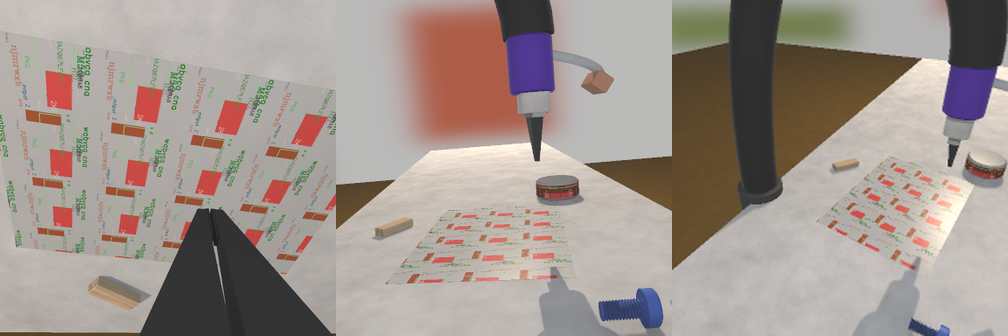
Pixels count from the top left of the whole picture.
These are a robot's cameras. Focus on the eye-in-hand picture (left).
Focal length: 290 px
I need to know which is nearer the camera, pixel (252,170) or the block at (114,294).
It looks like pixel (252,170) is nearer.
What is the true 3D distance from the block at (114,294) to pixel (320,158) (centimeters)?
approx 25.4 cm
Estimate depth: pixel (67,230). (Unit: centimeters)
Roughly 28.2 cm.
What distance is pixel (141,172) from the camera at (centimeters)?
Pixel (141,172) sits about 24.4 cm away.
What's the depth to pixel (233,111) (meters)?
The camera is 0.214 m from pixel (233,111).
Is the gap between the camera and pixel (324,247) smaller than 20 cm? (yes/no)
no
